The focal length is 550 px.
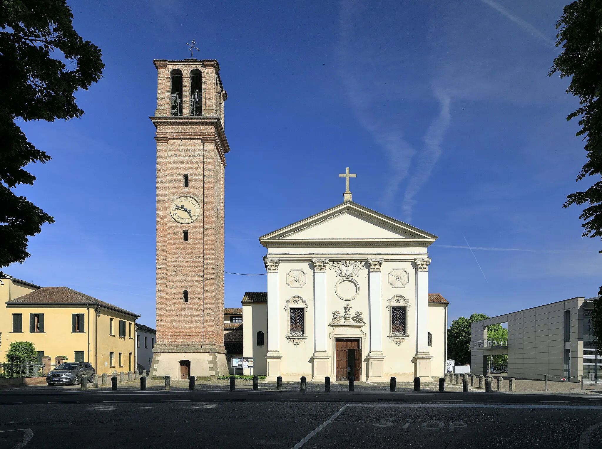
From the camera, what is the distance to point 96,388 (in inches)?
1167

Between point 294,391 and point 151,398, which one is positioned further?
point 294,391

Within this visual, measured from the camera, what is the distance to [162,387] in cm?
2866

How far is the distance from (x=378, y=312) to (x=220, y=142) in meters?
16.2

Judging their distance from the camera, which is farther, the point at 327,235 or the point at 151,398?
the point at 327,235

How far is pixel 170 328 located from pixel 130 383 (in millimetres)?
3935

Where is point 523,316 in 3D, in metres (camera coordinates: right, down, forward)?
(21.51, 8.91, 53.16)

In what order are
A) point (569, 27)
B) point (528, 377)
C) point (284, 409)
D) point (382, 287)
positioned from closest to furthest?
1. point (569, 27)
2. point (284, 409)
3. point (382, 287)
4. point (528, 377)

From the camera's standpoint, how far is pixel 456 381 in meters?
34.8

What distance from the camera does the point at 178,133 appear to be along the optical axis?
3597cm

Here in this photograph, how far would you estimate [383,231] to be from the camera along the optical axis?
35625 mm

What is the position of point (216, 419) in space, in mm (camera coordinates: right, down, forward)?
(-2243, 5155, 14516)

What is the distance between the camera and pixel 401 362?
34344 mm

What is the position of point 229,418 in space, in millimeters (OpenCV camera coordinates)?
(-1932, 5207, 14750)

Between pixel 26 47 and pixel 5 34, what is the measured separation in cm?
39

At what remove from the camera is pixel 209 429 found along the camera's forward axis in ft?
41.9

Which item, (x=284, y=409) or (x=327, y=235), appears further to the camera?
(x=327, y=235)

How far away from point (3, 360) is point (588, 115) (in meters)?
43.0

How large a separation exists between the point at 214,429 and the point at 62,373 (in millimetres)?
23531

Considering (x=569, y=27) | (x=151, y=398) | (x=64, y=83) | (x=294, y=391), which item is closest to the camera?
(x=64, y=83)

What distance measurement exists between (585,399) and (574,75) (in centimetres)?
1519

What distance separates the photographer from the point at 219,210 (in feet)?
128

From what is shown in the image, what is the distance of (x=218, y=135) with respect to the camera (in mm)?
37750
